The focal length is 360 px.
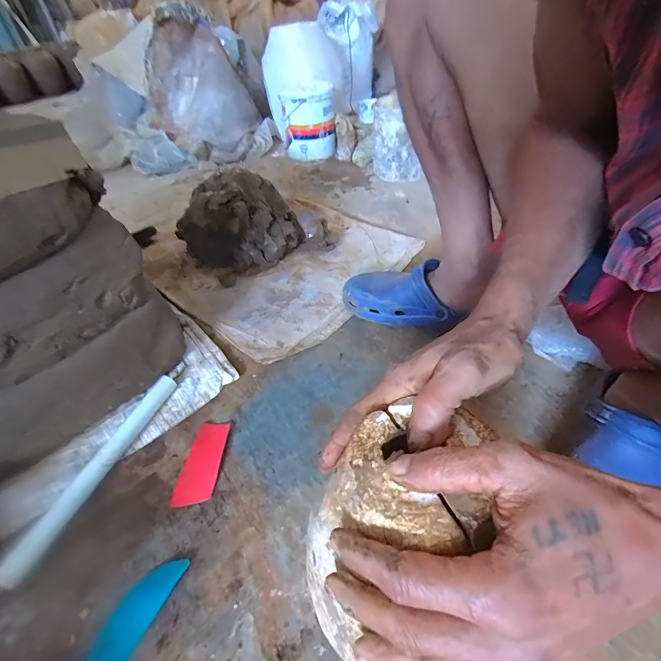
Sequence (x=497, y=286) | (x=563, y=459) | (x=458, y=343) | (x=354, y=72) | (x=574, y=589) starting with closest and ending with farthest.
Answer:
(x=574, y=589), (x=563, y=459), (x=458, y=343), (x=497, y=286), (x=354, y=72)

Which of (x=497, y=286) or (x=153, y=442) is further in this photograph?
(x=153, y=442)

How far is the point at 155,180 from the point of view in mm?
1180

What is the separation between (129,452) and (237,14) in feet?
6.492

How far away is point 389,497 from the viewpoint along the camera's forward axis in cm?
19.6

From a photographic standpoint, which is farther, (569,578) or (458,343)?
(458,343)

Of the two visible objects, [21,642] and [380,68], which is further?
[380,68]

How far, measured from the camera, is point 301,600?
0.352 meters

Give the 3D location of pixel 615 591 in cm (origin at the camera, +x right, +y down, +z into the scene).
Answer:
(11.6, 10.6, 14.5)

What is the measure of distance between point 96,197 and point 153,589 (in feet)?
1.385

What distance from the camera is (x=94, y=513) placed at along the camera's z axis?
0.420 metres

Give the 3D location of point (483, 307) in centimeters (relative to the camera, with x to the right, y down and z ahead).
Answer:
(11.4, -1.7, 26.7)

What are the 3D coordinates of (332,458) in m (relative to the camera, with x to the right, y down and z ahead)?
(0.002, 0.096, 0.267)

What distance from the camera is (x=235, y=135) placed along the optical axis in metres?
1.252

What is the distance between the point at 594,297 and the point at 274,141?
118.8 cm

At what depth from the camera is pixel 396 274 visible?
605mm

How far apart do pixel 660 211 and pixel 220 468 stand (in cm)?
47.3

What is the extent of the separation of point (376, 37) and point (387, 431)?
1.787 m

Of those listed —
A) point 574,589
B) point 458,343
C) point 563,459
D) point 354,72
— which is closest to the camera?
point 574,589

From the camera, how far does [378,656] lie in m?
0.196

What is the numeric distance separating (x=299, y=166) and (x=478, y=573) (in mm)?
1211

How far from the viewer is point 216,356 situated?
579mm

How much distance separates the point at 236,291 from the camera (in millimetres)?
707
